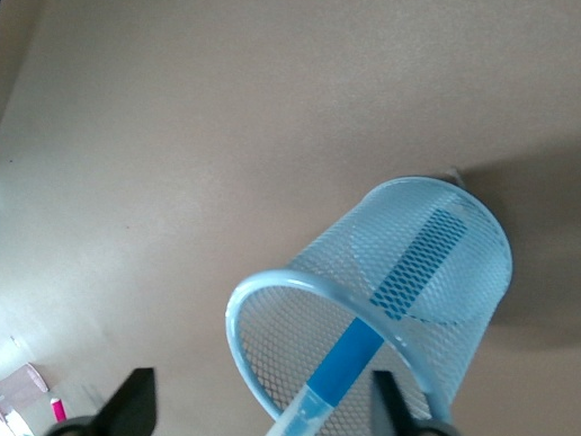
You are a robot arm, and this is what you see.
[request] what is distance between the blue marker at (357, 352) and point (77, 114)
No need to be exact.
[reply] About 12 inches apart.
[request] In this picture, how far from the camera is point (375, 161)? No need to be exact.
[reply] Estimated at 8 inches.
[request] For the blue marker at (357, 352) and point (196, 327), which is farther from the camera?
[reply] Point (196, 327) is further.
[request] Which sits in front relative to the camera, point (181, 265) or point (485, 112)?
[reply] Point (485, 112).
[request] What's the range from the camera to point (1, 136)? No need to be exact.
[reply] The camera is 19 inches from point (1, 136).
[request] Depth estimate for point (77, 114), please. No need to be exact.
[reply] I'd say 14 inches.
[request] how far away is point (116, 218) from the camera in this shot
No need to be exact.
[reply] Around 16 inches.
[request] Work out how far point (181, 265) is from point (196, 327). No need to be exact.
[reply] About 3 inches, straight-line.
